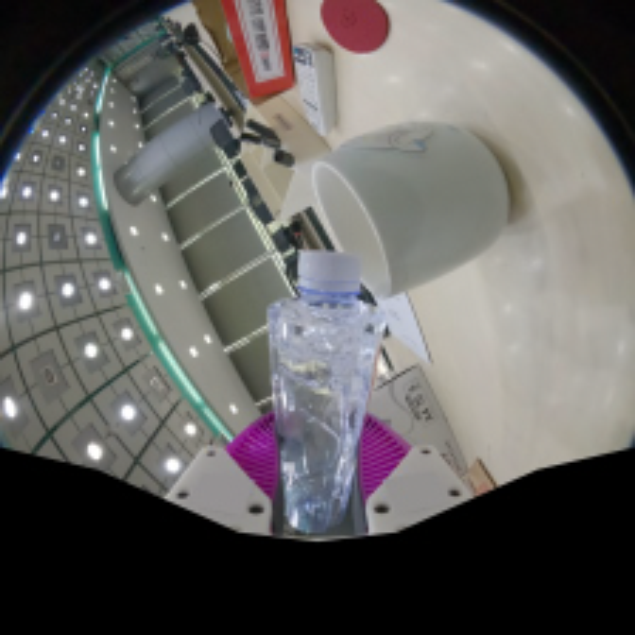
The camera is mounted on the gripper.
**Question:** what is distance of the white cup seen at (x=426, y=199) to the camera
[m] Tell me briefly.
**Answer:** Seen from the camera, the white cup seen at (x=426, y=199) lies at a depth of 0.086m.

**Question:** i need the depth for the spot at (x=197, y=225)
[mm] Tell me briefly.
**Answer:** Measured from the camera, the spot at (x=197, y=225) is 5093mm away.

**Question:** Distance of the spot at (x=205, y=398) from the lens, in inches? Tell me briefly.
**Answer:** The depth of the spot at (x=205, y=398) is 134.5in.

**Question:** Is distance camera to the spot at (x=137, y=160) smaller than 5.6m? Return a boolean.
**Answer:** true

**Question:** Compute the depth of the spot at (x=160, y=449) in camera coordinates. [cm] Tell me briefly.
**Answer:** The z-distance from the camera to the spot at (x=160, y=449) is 192.8cm.

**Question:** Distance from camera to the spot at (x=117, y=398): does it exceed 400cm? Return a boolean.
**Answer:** false

